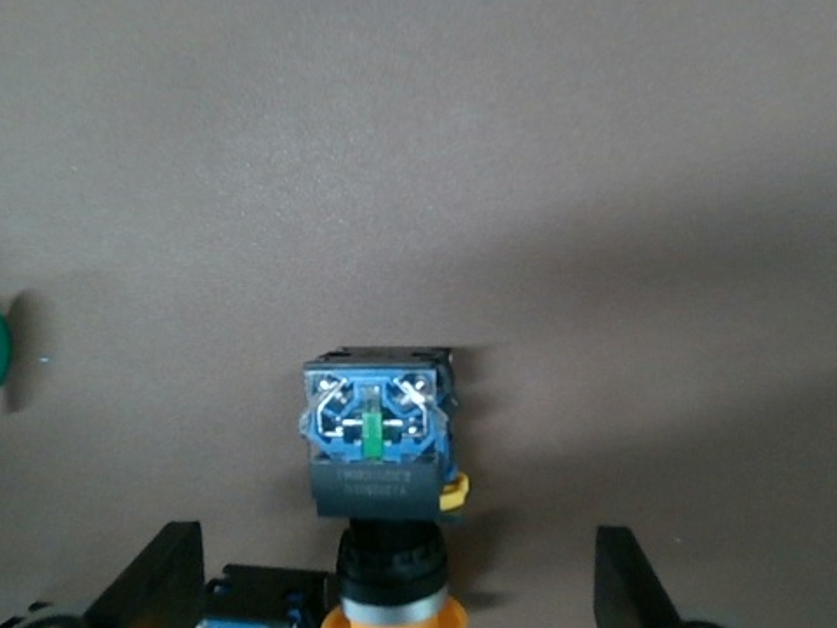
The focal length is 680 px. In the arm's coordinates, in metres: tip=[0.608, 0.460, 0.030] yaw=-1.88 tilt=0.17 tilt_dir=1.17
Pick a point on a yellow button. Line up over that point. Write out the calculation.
Yellow button: pixel (385, 529)
Where the gripper would land: (406, 540)
Error right in the picture ~ -0.005 m
Error up in the picture ~ 0.003 m
Picture right, in the arm's axes = (cos(yaw), sin(yaw)) = (cos(-1.88), sin(-1.88)) = (-0.304, -0.953)
Picture up, in the arm's axes = (-sin(yaw), cos(yaw)) = (0.953, -0.304)
Move = error right * picture right + error up * picture up = -0.005 * (-0.304, -0.953) + 0.003 * (0.953, -0.304) = (0.004, 0.004) m
Goal = tip + move = (0.608, 0.460) + (0.004, 0.004) = (0.612, 0.464) m
Distance to move = sqrt(0.004**2 + 0.004**2) = 0.006 m
Lined up before the move (within 0.02 m)? 0.006 < 0.02, so yes
